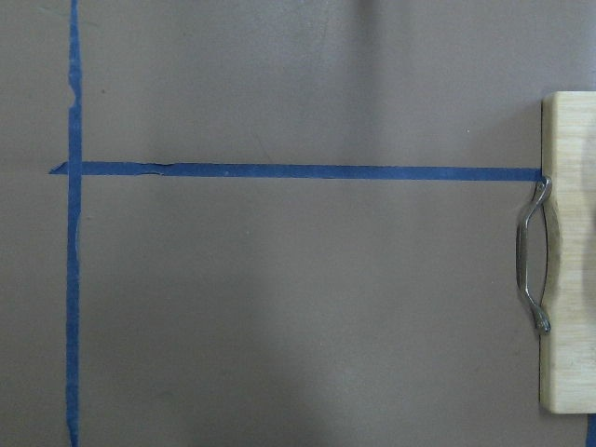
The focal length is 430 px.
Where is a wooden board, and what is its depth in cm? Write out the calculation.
Pixel: (568, 349)
Opposite edges: (568, 92), (568, 413)
Apparent span = 413 - 92 = 321 px
Real span: about 23.7 cm
Distance from the camera = focal length * real span / apparent span = 430 * 23.7 / 321 = 31.7 cm
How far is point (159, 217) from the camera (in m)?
0.326
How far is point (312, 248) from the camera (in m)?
0.329
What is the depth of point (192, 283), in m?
0.328
